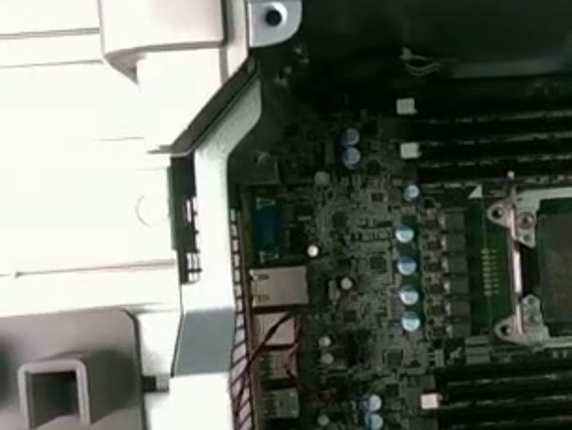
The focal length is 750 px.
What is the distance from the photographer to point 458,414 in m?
0.34

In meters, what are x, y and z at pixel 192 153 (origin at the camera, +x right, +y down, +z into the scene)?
(-0.027, -0.018, 0.226)

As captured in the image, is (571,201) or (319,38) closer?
(319,38)

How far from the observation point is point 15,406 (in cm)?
38.3

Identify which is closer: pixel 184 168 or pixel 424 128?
pixel 184 168

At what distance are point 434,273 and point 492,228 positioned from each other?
0.04 metres

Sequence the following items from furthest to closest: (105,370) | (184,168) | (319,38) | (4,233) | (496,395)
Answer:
(4,233) > (105,370) > (496,395) > (319,38) > (184,168)

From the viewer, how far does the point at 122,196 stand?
0.39 metres

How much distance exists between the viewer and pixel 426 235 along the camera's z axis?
1.141 feet

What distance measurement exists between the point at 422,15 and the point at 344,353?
17.0 centimetres

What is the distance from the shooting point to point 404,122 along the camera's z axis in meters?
0.34

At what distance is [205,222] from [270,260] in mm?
130

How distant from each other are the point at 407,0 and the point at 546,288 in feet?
0.58

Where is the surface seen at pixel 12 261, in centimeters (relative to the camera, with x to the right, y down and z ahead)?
(-13.4, 2.4, 39.1)

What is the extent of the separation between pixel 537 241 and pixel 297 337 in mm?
121

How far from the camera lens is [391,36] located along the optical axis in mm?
278

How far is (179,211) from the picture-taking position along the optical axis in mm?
225

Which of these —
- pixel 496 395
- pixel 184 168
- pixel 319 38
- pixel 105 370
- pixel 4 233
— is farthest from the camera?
pixel 4 233

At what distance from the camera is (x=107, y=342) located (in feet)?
1.24

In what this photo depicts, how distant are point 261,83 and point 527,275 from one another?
0.583ft

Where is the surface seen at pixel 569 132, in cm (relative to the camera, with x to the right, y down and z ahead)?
(13.4, -4.0, 34.1)

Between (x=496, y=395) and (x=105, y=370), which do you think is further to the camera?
(x=105, y=370)

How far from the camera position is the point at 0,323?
0.39m
